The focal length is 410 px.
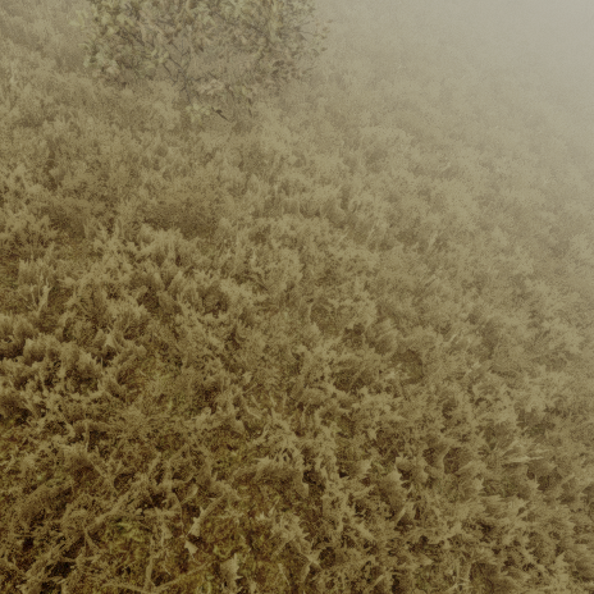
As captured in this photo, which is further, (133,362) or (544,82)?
(544,82)

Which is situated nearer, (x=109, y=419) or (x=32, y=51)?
(x=109, y=419)

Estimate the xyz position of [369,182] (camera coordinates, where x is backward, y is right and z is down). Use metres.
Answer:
(-6.29, 1.13, -1.80)

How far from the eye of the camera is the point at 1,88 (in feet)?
17.0

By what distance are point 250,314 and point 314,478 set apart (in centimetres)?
173

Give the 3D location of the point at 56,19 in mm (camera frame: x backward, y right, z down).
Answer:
(-6195, -3768, -4361)

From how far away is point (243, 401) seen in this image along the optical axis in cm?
387

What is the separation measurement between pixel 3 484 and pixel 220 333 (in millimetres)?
1992

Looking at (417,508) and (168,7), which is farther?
(168,7)

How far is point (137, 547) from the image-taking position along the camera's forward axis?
127 inches

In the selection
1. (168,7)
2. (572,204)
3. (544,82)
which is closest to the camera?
(168,7)

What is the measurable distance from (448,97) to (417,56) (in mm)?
1590

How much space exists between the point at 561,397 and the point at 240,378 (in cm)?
406

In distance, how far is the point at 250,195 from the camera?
17.9 feet

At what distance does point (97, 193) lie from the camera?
462 centimetres

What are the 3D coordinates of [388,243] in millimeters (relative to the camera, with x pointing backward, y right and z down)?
(-6177, 1390, -823)

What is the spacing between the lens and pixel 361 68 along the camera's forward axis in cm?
851

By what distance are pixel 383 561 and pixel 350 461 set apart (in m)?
0.84

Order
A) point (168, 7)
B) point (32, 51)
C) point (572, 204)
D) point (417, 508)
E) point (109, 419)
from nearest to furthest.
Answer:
1. point (109, 419)
2. point (417, 508)
3. point (168, 7)
4. point (32, 51)
5. point (572, 204)

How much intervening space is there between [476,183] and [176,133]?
200 inches

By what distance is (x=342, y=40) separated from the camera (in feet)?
31.7

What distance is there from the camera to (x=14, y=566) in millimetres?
2765

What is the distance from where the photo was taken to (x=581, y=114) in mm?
11487
